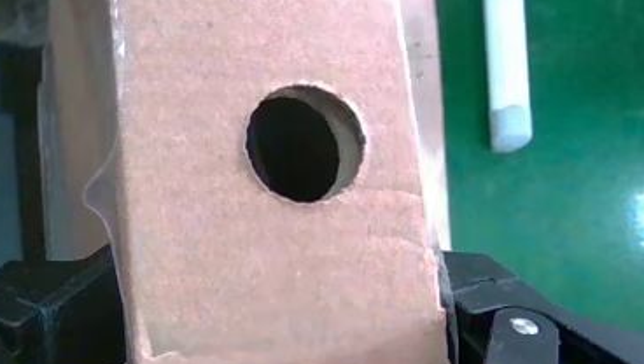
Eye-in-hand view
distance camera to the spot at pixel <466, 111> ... 130 cm
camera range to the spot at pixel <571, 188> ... 137 cm
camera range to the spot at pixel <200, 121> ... 12 cm
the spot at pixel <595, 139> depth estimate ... 139 cm
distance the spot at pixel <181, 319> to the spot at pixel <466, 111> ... 122 cm
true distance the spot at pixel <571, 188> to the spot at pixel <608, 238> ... 12 cm
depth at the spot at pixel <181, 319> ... 11 cm
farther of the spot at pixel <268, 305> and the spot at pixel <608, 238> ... the spot at pixel <608, 238>
